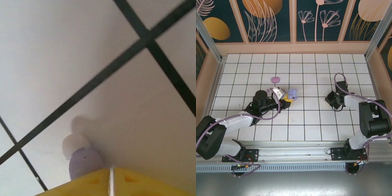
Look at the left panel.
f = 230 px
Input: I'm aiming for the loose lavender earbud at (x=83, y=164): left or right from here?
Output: Left
